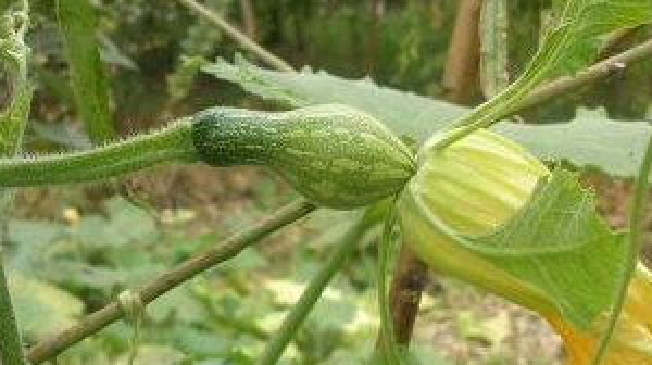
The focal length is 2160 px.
farther from viewpoint the young green pumpkin at 309,150 vs the large green leaf at 435,116 - the large green leaf
the young green pumpkin at 309,150 maximum length - 0.074 metres
